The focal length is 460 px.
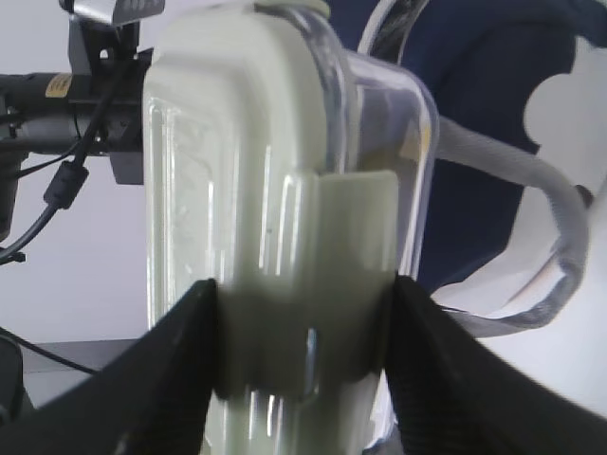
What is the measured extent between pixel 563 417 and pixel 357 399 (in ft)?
0.167

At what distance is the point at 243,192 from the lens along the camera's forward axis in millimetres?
97

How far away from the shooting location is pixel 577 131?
33.1 centimetres

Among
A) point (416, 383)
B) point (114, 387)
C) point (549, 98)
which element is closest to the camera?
point (114, 387)

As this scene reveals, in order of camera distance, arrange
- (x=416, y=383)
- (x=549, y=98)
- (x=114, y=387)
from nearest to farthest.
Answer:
1. (x=114, y=387)
2. (x=416, y=383)
3. (x=549, y=98)

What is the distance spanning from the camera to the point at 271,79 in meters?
0.092

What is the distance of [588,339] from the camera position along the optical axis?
0.343 m

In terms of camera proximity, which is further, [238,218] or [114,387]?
[238,218]

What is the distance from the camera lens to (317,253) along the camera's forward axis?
3.61 inches

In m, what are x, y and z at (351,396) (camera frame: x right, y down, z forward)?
(0.010, 0.042, 0.104)

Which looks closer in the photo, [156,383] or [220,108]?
[156,383]

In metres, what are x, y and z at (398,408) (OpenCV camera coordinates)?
(0.021, 0.046, 0.108)

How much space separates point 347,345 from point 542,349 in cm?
34.1

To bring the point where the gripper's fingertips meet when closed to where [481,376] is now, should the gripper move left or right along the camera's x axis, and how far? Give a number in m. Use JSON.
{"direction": "right", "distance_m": 0.029}

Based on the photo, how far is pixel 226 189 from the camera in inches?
3.97

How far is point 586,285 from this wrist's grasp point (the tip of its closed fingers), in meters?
0.310

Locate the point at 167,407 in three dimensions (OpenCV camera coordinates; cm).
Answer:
(-2.3, 3.2, 7.6)

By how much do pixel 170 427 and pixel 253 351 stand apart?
27 mm

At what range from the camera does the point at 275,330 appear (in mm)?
97

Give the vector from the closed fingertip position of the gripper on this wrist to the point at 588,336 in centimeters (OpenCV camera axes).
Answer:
(20.8, 6.7, 22.2)

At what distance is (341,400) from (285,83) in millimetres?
69

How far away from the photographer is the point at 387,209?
98 millimetres

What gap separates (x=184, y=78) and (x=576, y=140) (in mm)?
310

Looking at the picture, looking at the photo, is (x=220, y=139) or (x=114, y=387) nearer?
(x=114, y=387)

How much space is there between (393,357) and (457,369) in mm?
35

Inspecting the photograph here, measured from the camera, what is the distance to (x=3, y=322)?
848 mm

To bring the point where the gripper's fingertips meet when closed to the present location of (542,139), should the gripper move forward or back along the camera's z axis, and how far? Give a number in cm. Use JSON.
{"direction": "forward", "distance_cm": 21.0}
